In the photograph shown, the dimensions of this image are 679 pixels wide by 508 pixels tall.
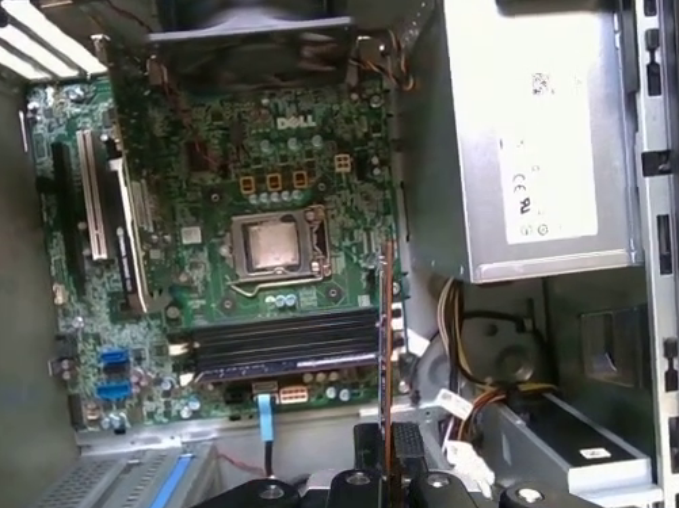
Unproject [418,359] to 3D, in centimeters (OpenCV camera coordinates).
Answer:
(5.7, 7.6, 38.4)

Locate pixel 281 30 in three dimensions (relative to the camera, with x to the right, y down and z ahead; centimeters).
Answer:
(-2.5, -9.7, 23.7)

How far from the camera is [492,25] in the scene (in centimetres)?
23.8

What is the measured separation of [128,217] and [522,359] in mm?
292

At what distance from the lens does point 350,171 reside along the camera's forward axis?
0.379 metres

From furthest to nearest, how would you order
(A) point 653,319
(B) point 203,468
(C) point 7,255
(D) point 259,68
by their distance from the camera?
1. (B) point 203,468
2. (C) point 7,255
3. (D) point 259,68
4. (A) point 653,319

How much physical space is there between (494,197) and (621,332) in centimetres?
8.8

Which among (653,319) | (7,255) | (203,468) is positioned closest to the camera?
(653,319)

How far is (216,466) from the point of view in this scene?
0.386 m

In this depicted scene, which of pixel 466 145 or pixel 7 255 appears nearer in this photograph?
pixel 466 145

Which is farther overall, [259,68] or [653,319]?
[259,68]

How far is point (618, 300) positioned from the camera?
0.277 meters

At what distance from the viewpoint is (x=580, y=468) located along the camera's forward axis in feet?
0.805

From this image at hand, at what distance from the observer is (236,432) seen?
1.300 feet

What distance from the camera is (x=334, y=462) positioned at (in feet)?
1.314

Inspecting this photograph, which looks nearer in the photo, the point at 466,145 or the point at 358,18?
the point at 466,145

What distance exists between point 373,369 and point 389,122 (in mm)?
176

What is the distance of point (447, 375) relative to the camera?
400 mm

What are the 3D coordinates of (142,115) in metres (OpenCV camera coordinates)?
(-0.124, -0.087, 0.342)

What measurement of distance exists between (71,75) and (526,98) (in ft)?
0.975

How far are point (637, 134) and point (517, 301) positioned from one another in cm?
18.4

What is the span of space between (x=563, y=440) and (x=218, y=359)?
0.225 meters

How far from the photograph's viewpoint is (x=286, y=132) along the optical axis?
0.377 metres
